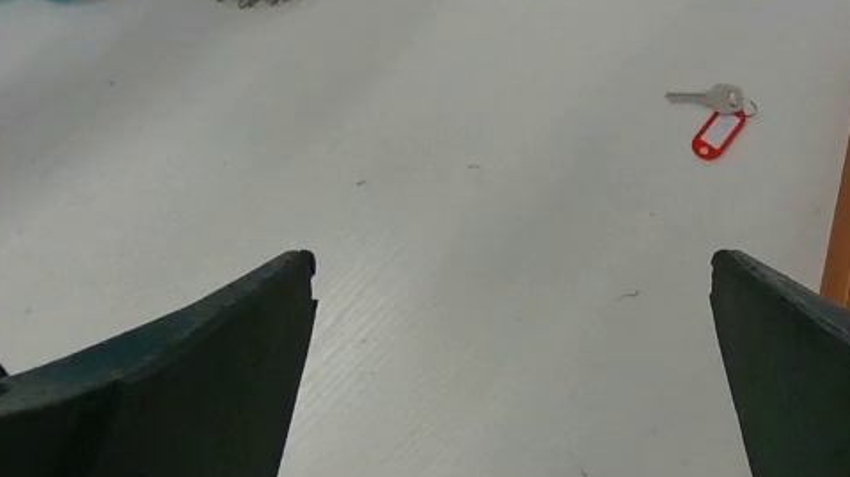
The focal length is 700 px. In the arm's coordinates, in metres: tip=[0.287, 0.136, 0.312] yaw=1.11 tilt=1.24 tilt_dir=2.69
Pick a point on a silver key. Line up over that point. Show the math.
Silver key: at (724, 98)
Going straight down, the gripper lands at: (527, 380)
Error right in the picture ~ 0.141 m
Error up in the picture ~ 0.194 m
Picture right, in the arm's axes = (cos(yaw), sin(yaw)) = (cos(1.11), sin(1.11)) = (0.445, 0.896)
Picture up, in the arm's axes = (-sin(yaw), cos(yaw)) = (-0.896, 0.445)
Move = error right * picture right + error up * picture up = 0.141 * (0.445, 0.896) + 0.194 * (-0.896, 0.445) = (-0.111, 0.213) m
Goal = tip + move = (0.287, 0.136) + (-0.111, 0.213) = (0.176, 0.349) m
Length of the move = sqrt((-0.111)**2 + 0.213**2) = 0.240 m
Lined up already (within 0.02 m)? 0.240 >= 0.02, so no
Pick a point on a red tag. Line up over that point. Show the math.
Red tag: at (712, 139)
Going straight down, the gripper lands at: (527, 380)
Error right in the picture ~ 0.129 m
Error up in the picture ~ 0.162 m
Picture right, in the arm's axes = (cos(yaw), sin(yaw)) = (cos(1.11), sin(1.11)) = (0.445, 0.896)
Picture up, in the arm's axes = (-sin(yaw), cos(yaw)) = (-0.896, 0.445)
Move = error right * picture right + error up * picture up = 0.129 * (0.445, 0.896) + 0.162 * (-0.896, 0.445) = (-0.088, 0.188) m
Goal = tip + move = (0.287, 0.136) + (-0.088, 0.188) = (0.199, 0.324) m
Length of the move = sqrt((-0.088)**2 + 0.188**2) = 0.208 m
Lined up already (within 0.02 m)? 0.208 >= 0.02, so no
